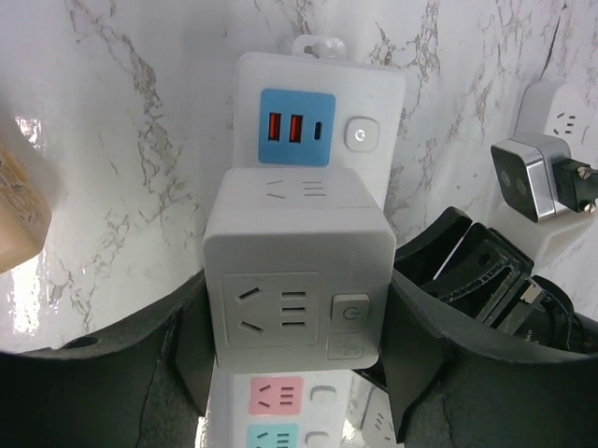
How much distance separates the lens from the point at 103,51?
16.9 centimetres

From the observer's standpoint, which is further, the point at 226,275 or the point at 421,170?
the point at 421,170

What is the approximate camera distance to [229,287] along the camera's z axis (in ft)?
0.37

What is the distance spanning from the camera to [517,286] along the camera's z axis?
0.18m

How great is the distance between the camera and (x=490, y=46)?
0.950ft

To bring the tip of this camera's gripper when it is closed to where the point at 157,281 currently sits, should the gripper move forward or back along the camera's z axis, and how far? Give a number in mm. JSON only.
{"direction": "forward", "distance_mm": 67}

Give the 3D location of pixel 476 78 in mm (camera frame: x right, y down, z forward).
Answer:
(138, -118, 293)

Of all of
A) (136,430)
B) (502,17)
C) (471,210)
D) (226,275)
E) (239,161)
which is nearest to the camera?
(136,430)

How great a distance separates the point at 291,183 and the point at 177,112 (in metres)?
0.10

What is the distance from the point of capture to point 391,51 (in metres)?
0.25

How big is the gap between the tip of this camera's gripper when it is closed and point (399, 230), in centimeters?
17.5

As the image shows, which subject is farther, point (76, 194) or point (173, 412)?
point (76, 194)

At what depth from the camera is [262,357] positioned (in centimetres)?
12.5

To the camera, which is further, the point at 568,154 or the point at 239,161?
the point at 568,154

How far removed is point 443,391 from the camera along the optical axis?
0.250ft

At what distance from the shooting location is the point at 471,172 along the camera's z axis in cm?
32.6

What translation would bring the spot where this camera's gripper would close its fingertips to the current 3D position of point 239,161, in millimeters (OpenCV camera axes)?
(-27, -47, 11)

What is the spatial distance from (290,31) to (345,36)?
0.04 metres

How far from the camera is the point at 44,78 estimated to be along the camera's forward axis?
0.531 feet

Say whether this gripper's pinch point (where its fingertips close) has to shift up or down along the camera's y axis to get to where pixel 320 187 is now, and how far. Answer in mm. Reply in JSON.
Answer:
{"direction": "up", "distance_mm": 33}

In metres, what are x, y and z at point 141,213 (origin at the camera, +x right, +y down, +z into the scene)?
(-0.089, -0.007, 0.200)

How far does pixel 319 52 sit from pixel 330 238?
14.8cm

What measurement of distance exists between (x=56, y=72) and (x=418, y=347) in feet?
0.61

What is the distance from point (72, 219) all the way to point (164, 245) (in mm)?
48

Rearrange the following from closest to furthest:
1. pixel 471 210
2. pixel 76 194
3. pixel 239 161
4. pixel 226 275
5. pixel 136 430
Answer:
pixel 136 430, pixel 226 275, pixel 239 161, pixel 76 194, pixel 471 210

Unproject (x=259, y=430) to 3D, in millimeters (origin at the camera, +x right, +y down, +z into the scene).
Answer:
(-30, 135, 238)

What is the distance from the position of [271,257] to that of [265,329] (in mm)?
28
